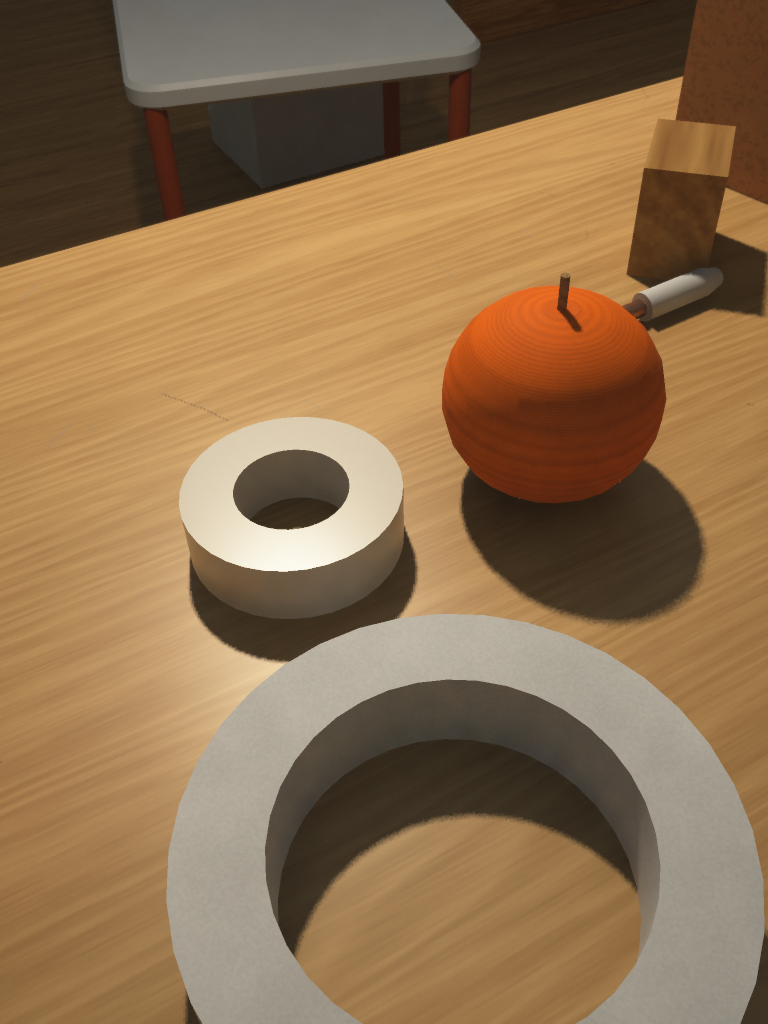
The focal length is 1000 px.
- Guess how far the spot at pixel [589, 771] is from the lens.
[a] 219 mm
[b] 466 mm
[c] 992 mm
[d] 103 mm
- a
- Guess how far the block located at [680, 198] is from the lens.
[a] 769 mm
[b] 3629 mm
[c] 354 mm
[d] 1670 mm
- c
- Guess how far the plug located at [674, 293] is from the lens.
[a] 83 mm
[b] 172 mm
[c] 354 mm
- c
